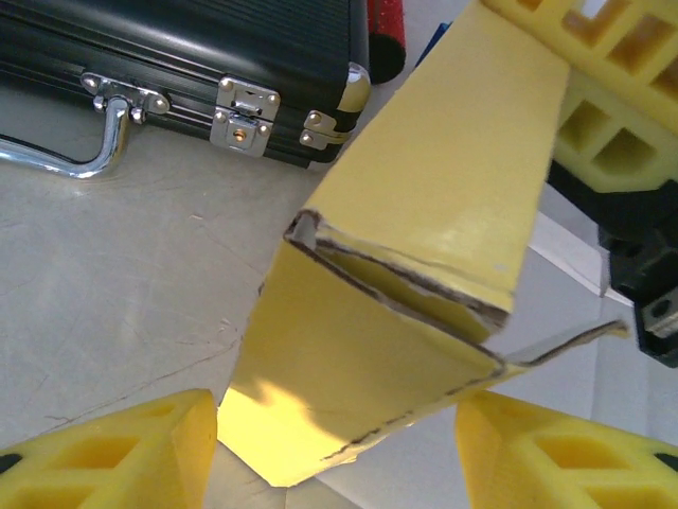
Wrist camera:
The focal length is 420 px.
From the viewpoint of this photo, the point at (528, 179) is 6.5 cm away.
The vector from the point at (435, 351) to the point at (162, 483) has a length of 5.0 cm.
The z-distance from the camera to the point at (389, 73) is 28.9 cm.
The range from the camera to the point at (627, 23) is 8.2 cm.
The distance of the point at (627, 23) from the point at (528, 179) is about 4.7 cm.
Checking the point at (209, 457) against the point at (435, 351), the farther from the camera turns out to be the point at (209, 457).
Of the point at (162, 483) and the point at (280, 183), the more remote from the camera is the point at (280, 183).
